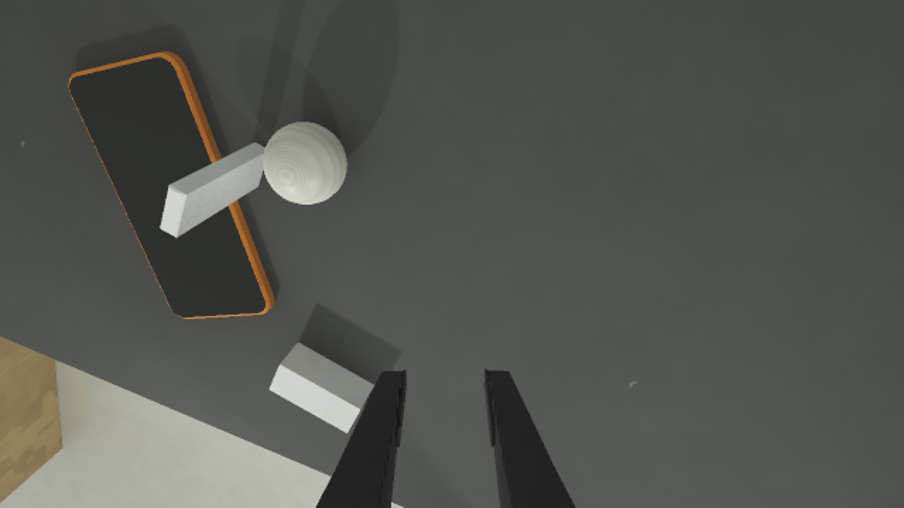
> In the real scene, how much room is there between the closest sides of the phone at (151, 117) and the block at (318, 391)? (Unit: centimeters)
2.8
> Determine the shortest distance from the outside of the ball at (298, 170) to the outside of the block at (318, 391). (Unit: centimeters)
11.0
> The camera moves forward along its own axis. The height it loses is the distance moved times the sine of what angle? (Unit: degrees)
60
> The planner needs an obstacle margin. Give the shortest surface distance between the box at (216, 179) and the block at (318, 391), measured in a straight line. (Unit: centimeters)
10.4
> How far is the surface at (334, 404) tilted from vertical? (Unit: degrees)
89
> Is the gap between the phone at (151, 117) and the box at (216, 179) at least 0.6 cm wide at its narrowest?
yes
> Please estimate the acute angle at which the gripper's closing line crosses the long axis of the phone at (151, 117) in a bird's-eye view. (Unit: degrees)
77
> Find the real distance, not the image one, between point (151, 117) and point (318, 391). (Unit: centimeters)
17.9
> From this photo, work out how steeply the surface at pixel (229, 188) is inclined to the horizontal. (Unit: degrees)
90
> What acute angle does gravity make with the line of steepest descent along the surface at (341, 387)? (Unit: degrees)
0
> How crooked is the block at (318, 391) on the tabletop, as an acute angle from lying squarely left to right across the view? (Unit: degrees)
26
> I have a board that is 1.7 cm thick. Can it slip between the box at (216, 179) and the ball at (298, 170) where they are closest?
no
